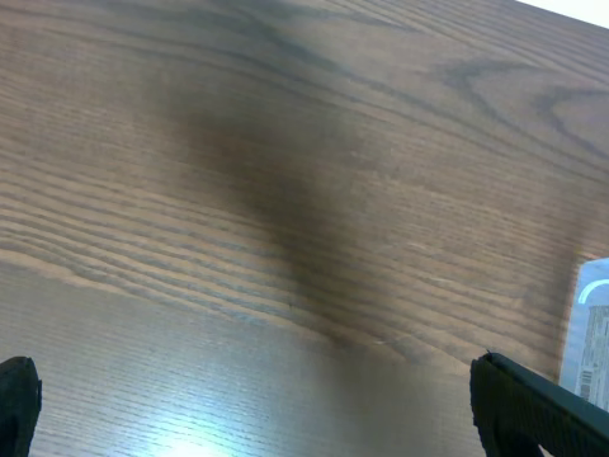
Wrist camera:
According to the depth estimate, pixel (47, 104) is 310mm from the camera.
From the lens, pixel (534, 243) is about 371mm away.
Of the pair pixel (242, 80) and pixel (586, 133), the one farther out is pixel (586, 133).
